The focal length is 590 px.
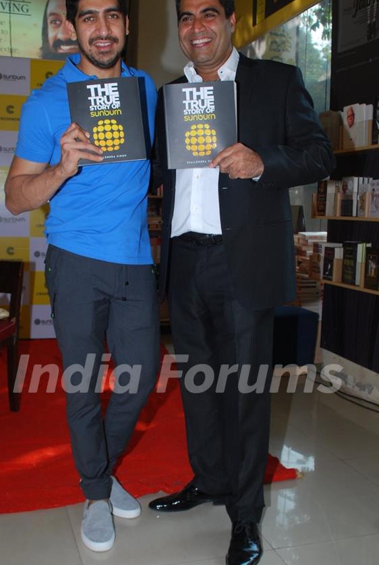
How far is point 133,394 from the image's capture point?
6.76 feet

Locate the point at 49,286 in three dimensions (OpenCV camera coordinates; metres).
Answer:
(-0.45, 0.01, 1.92)

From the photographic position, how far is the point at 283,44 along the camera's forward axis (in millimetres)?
5494

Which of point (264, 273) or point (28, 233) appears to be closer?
point (264, 273)

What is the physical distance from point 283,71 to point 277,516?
1551 millimetres

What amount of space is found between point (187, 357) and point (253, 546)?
0.63 meters

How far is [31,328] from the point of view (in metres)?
4.97

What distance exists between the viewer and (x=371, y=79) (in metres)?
3.39

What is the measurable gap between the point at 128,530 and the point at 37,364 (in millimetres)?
2293

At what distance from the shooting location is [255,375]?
1.86 metres

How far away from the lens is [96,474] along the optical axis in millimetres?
2028

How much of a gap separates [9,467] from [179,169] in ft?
4.98

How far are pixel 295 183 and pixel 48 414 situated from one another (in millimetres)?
2063

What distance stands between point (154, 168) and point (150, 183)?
0.20 feet

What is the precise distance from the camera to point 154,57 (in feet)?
19.0

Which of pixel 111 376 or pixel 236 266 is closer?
pixel 236 266

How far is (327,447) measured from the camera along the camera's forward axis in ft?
9.33

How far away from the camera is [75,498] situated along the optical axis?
2303 millimetres

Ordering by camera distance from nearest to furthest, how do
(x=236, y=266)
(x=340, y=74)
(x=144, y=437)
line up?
(x=236, y=266) → (x=144, y=437) → (x=340, y=74)

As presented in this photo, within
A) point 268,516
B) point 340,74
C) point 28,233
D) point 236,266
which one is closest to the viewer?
point 236,266

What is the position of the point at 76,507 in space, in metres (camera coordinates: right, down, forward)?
(-0.43, 0.85, 2.25)

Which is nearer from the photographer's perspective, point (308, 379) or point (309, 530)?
point (309, 530)

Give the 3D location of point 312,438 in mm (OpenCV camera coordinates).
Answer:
(604, 764, 2944)
